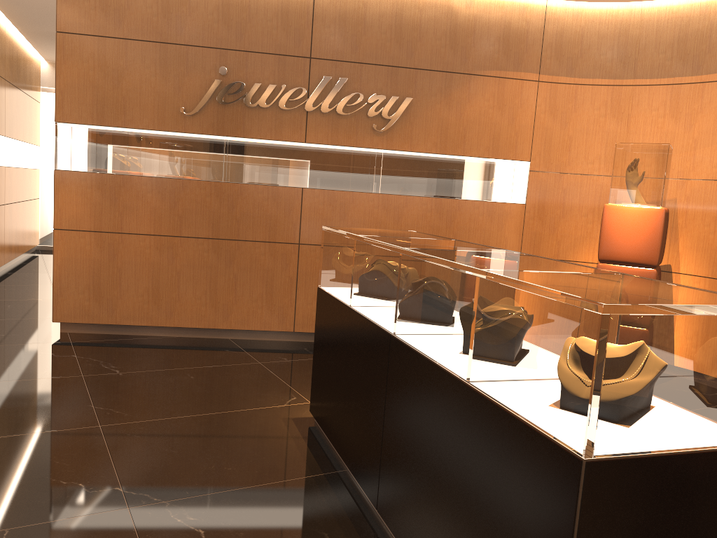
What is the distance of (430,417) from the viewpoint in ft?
7.40

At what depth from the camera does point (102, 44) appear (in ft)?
17.4

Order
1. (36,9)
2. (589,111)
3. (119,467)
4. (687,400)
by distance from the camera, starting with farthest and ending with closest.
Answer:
(36,9), (589,111), (119,467), (687,400)

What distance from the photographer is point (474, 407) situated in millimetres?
1956

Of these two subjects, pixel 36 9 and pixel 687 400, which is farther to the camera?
pixel 36 9

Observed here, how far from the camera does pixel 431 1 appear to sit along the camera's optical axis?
561 cm

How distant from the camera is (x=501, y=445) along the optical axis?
1.80 meters

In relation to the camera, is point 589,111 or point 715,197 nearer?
point 715,197

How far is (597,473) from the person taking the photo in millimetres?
1481

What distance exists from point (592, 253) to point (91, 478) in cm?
477

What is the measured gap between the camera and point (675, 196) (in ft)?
18.2

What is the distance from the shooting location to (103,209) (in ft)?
17.9

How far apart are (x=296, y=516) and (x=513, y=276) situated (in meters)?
1.58

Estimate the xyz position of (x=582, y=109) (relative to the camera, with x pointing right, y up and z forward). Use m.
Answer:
(2.12, 1.50, 5.85)

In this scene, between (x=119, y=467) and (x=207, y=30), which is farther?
(x=207, y=30)

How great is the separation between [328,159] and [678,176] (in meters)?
3.13

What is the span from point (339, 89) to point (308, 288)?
183 cm

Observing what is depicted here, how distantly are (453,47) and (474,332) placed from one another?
4.35m

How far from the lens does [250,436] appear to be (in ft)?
11.8

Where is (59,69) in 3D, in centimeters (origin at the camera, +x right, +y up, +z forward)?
(-253, 170, 527)

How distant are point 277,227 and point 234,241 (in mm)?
413

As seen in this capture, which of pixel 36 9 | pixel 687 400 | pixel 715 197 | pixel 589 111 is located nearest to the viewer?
pixel 687 400

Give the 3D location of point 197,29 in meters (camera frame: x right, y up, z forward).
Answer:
(-1.40, 2.07, 5.37)
